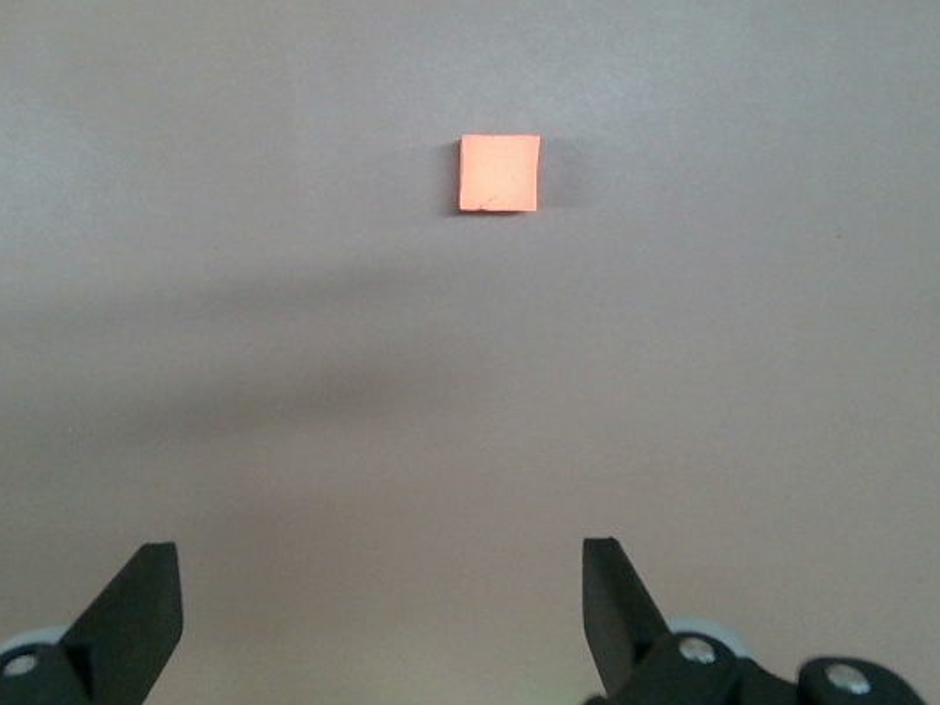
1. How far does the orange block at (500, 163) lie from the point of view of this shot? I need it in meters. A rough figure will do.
0.57
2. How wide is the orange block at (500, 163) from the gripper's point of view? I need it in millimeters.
62
